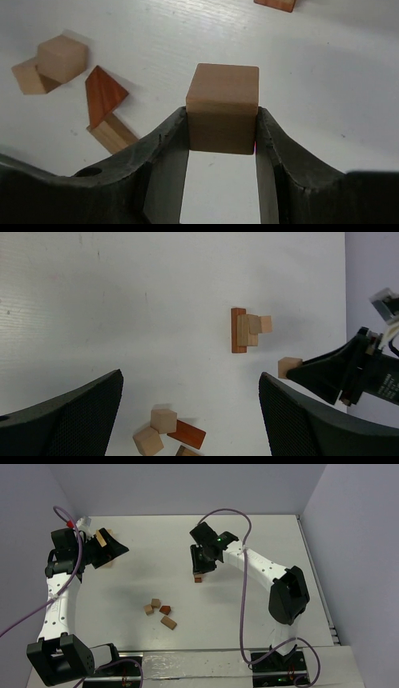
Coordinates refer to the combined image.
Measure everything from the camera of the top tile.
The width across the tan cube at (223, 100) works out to 29 millimetres.
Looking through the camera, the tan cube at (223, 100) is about 127 millimetres away.
